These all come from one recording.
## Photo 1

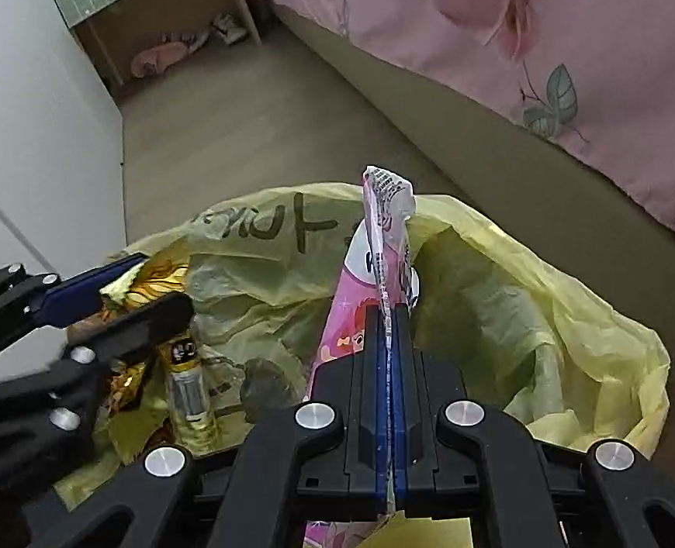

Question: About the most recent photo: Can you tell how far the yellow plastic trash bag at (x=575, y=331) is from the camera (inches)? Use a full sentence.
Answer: The depth at the yellow plastic trash bag at (x=575, y=331) is 6 in.

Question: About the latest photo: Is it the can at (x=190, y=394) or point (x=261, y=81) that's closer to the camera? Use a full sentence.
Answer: From the camera's viewpoint, the closer of the can at (x=190, y=394) and point (x=261, y=81) is the can at (x=190, y=394).

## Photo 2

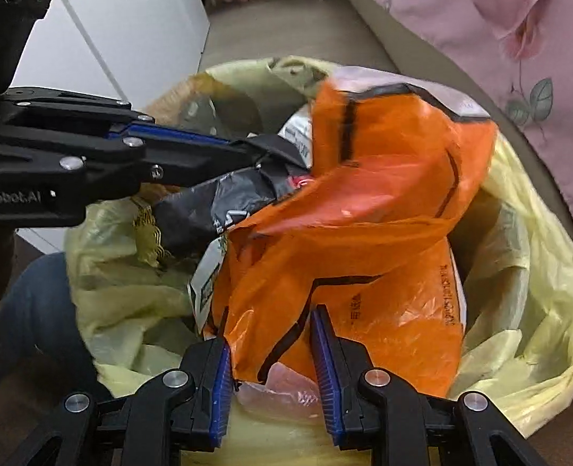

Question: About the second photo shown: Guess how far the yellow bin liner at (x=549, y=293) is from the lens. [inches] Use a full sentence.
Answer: The camera is separated from the yellow bin liner at (x=549, y=293) by 4 in.

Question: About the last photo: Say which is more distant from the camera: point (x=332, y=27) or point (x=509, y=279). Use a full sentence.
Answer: Between point (x=332, y=27) and point (x=509, y=279), the object deeper in the scene is point (x=332, y=27).

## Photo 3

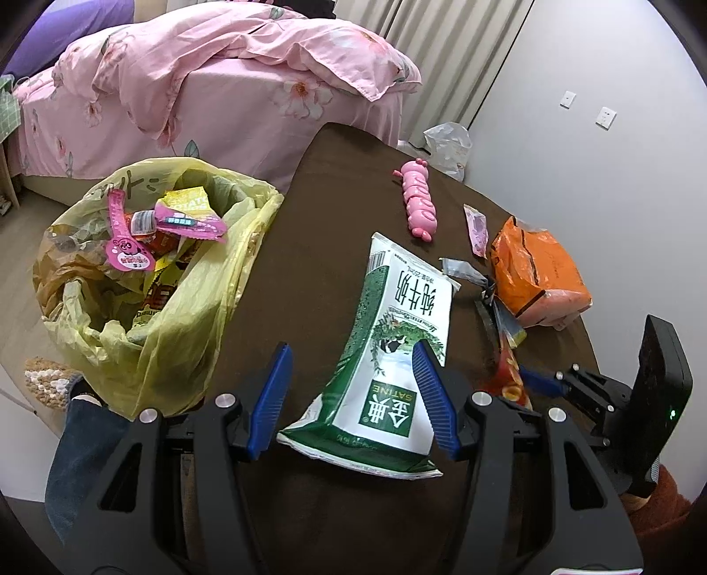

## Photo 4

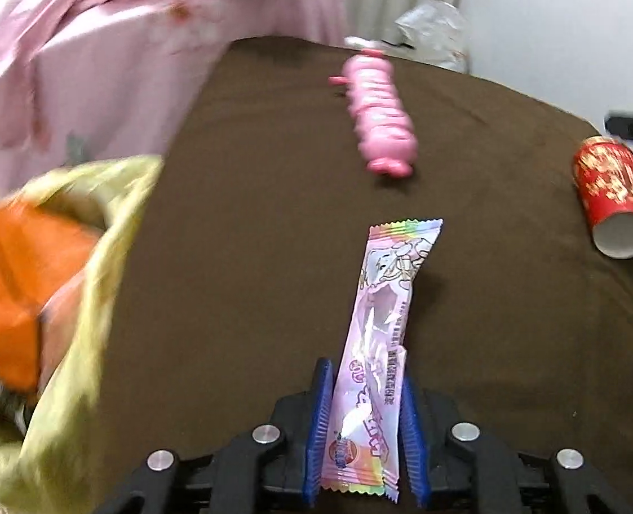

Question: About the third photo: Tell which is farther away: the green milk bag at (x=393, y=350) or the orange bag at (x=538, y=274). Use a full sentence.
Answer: Checking the green milk bag at (x=393, y=350) against the orange bag at (x=538, y=274), the farther from the camera turns out to be the orange bag.

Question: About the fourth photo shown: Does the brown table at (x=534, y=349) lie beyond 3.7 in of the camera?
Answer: Yes.

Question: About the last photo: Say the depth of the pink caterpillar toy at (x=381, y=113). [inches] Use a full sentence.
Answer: Along the camera's viewing axis, the pink caterpillar toy at (x=381, y=113) is 8 in out.

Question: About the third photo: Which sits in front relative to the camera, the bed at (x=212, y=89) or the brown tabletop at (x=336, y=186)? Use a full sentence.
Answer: Looking at the bed at (x=212, y=89) and the brown tabletop at (x=336, y=186), the camera sits closer to the brown tabletop.

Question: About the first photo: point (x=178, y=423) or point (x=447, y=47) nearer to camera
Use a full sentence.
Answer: Of point (x=178, y=423) and point (x=447, y=47), nearest the camera position is point (x=178, y=423).

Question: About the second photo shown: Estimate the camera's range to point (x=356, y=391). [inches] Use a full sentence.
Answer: From the lens, point (x=356, y=391) is about 3 in away.

